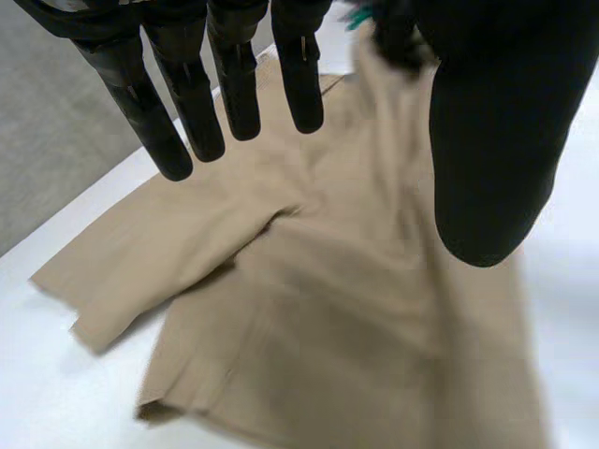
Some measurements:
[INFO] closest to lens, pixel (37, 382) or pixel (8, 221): Pixel (37, 382)
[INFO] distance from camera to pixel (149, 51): 690 mm
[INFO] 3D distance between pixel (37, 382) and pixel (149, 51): 581 mm
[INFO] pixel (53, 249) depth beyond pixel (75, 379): 182 mm
